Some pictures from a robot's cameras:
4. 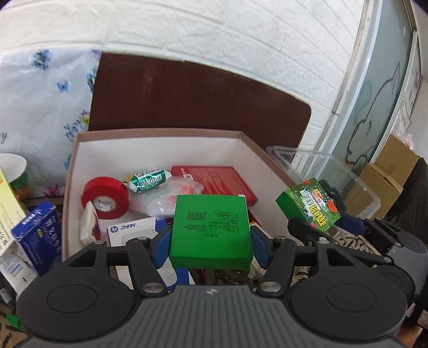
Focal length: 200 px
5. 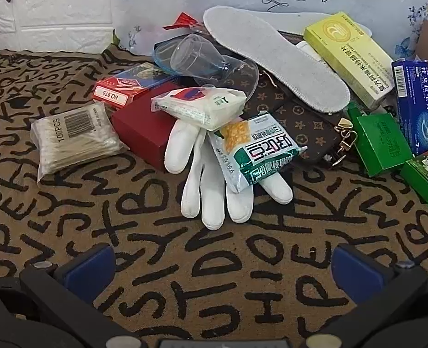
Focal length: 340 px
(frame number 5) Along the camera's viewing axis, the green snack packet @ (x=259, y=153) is 281 mm out.
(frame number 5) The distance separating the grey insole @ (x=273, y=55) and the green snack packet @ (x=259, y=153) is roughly 139 mm.
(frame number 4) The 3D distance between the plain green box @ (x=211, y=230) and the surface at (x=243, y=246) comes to 26 mm.
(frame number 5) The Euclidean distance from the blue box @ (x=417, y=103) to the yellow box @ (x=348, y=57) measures 93 mm.
